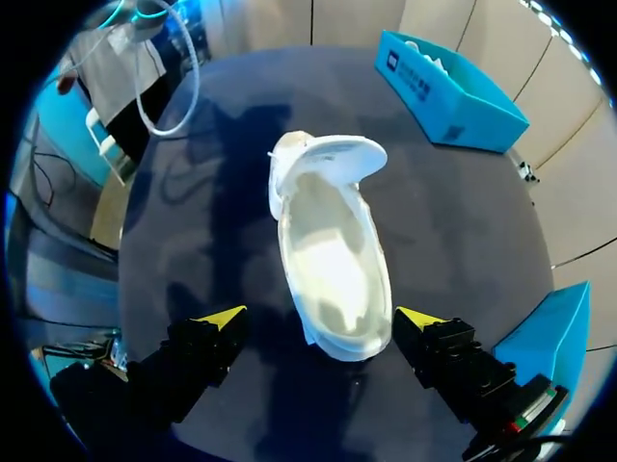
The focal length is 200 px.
<question>Check if the point at (379,190) is closer to camera than the point at (186,116). Return a boolean.</question>
<answer>true</answer>
<question>Checking: how far is the point at (239,262) from the point at (186,116)?</question>
<answer>roughly 41.1 cm</answer>
<question>What's the distance from my viewpoint to the point at (224,186)?</question>
<answer>roughly 28.8 cm</answer>
<question>Can you estimate how far the point at (452,208) is from the point at (330,116)?</question>
<answer>roughly 28.1 cm</answer>
